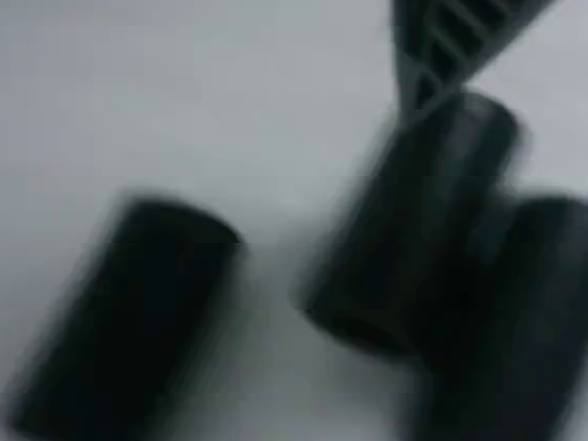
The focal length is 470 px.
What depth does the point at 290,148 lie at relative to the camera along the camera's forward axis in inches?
5.64

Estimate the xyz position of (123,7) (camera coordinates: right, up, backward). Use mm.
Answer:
(-47, 59, -129)

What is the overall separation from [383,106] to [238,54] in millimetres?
44

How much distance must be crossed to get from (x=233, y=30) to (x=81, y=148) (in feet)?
0.196

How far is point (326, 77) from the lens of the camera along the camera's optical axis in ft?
0.440

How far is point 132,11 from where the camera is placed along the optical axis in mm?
129

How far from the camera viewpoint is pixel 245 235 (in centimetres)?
15.6

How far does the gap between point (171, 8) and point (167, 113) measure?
0.095ft

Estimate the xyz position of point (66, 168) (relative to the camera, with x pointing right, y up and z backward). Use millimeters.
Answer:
(-72, 16, -149)

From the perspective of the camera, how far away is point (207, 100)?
138 mm

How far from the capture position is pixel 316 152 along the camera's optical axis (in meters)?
0.143

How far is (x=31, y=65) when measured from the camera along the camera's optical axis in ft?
0.447

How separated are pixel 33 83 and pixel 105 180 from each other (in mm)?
35

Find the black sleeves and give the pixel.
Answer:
(419,229)

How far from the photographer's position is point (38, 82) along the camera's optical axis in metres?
0.138
